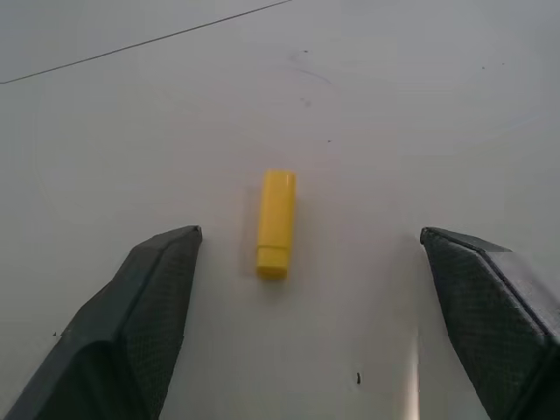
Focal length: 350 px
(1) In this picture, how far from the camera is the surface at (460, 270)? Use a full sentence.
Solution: The surface at (460, 270) has a depth from the camera of 7.8cm.
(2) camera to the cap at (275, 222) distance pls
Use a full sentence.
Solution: The scene depth at the cap at (275, 222) is 9.6cm.
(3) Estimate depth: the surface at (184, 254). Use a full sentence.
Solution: The camera's distance to the surface at (184, 254) comes out to 8.5cm.
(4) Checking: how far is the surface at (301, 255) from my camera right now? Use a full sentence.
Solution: From the viewpoint of this photo, the surface at (301, 255) is 10.3cm away.
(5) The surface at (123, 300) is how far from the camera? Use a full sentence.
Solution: The surface at (123, 300) has a depth from the camera of 6.1cm.
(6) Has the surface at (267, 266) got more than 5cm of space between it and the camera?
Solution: yes
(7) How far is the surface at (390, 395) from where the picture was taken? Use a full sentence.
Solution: Relative to the camera, the surface at (390, 395) sits at a depth of 8.5cm.
